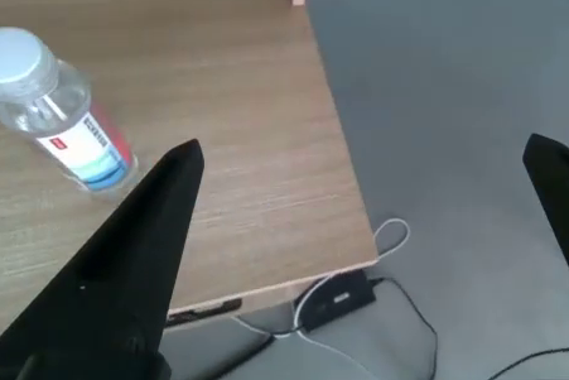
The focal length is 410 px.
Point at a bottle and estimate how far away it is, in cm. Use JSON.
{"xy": [41, 96], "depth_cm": 24.4}
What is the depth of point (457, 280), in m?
1.175
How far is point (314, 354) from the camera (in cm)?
104.8
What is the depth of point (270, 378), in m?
1.003
